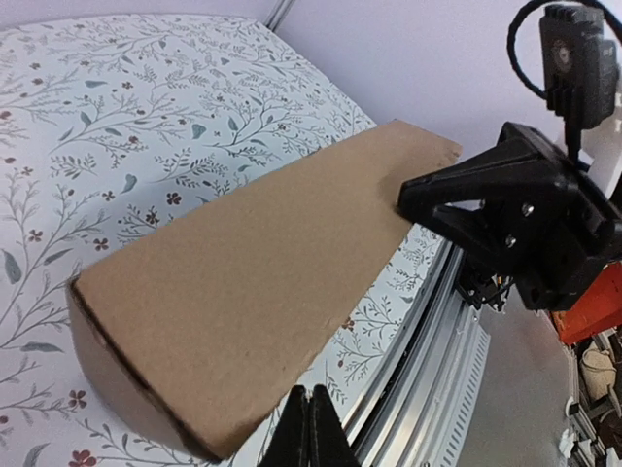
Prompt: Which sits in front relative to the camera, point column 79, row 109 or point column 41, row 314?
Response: Looking at point column 79, row 109 and point column 41, row 314, what sits nearer the lens is point column 41, row 314.

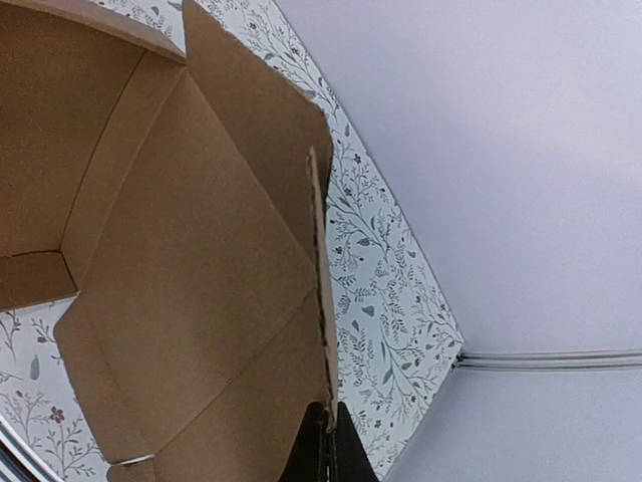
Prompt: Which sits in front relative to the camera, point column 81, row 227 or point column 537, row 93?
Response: Looking at point column 81, row 227 and point column 537, row 93, what sits nearer the lens is point column 81, row 227.

